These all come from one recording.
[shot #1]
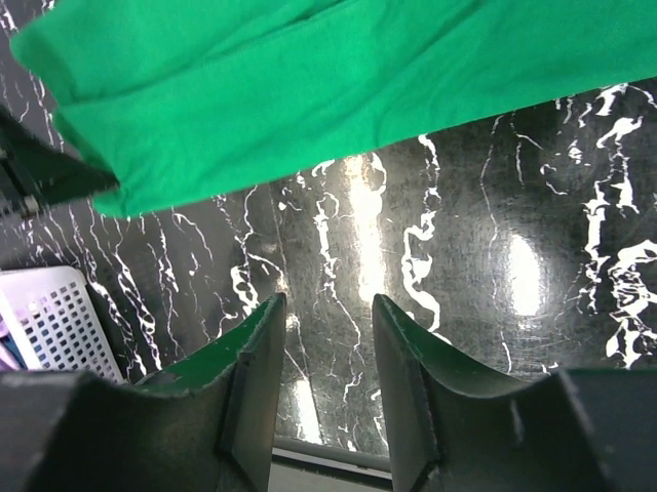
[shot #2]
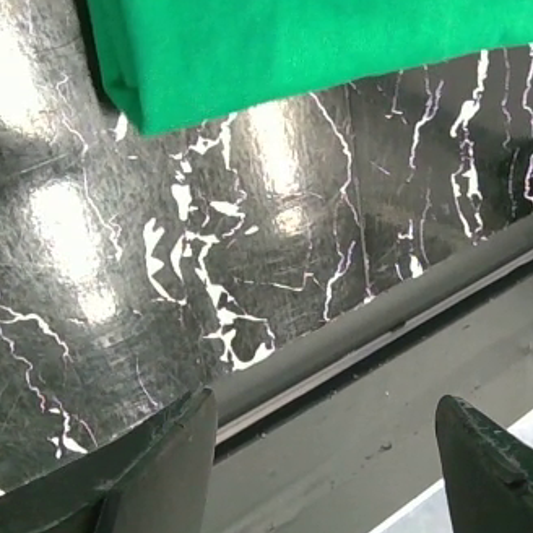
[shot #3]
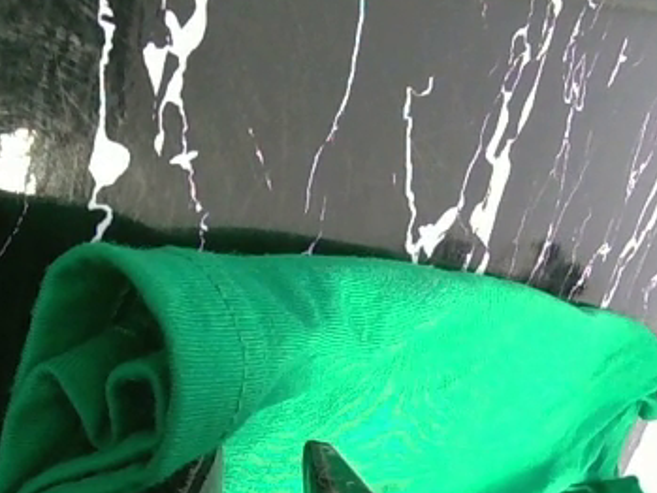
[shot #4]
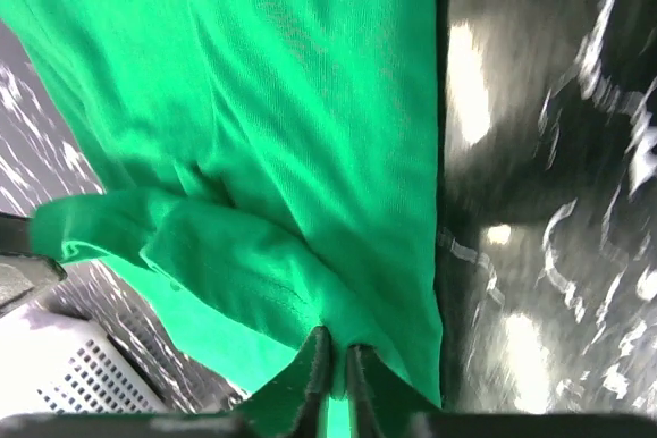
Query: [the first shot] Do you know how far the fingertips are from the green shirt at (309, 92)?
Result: ~0.190 m
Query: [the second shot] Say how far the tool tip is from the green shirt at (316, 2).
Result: ~0.150 m
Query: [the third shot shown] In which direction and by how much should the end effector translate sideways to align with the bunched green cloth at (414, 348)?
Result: right by 0.044 m
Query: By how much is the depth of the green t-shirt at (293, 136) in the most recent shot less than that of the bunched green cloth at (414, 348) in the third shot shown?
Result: 0.067 m
